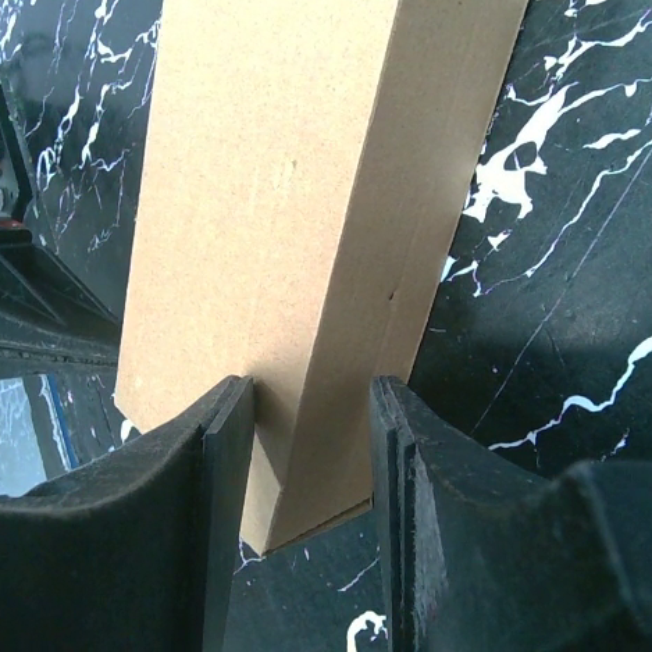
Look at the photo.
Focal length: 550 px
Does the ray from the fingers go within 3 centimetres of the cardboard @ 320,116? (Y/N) N.
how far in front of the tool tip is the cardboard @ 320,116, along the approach It's 3 centimetres.
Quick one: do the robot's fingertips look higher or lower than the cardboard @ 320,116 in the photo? In the photo, the robot's fingertips appear lower than the cardboard @ 320,116.
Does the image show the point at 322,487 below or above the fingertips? In the image, the point at 322,487 is below the fingertips.
